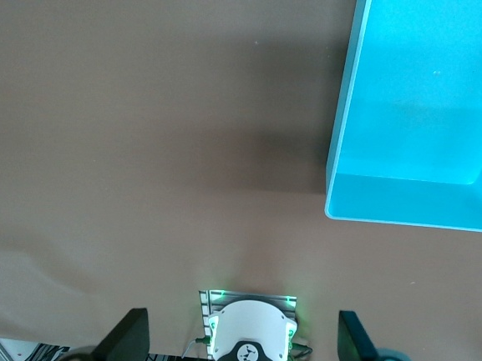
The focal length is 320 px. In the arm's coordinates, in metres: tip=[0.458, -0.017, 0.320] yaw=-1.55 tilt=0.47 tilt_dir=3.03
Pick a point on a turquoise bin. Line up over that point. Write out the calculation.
Turquoise bin: pixel (431, 150)
Spot straight below the gripper: (272, 114)
Error right in the image ≈ 0.221 m
Error up in the image ≈ -0.045 m
Image right, in the arm's axes = (cos(yaw), sin(yaw)) = (cos(-1.55), sin(-1.55)) = (0.021, -1.000)
Image up, in the arm's axes = (-sin(yaw), cos(yaw)) = (1.000, 0.021)
Move = error right × image right + error up × image up = 0.221 × (0.021, -1.000) + (-0.045) × (1.000, 0.021) = (-0.040, -0.222) m
Goal = tip + move = (0.458, -0.017) + (-0.040, -0.222) = (0.418, -0.239) m
Distance to move = √((-0.040)² + (-0.222)²) = 0.226 m
Lined up before the move (within 0.02 m)? 0.226 ≥ 0.02, so no
